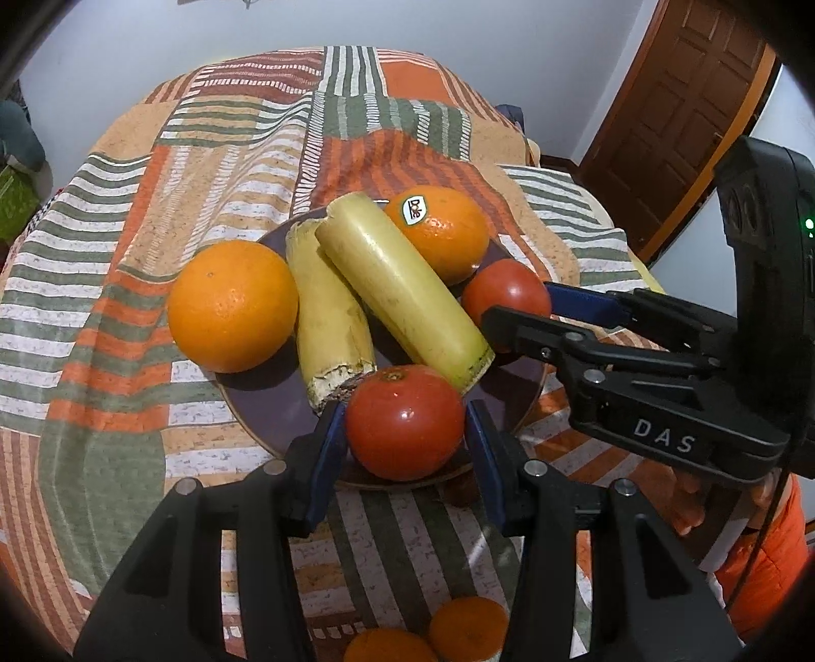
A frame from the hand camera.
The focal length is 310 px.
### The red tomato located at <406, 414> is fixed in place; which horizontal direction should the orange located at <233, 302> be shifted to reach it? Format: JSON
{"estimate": "right"}

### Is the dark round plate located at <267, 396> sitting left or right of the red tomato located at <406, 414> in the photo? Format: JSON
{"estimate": "left"}

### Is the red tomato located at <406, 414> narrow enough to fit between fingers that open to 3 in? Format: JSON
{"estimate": true}

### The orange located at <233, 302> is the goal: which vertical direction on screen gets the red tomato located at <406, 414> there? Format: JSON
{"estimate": "up"}

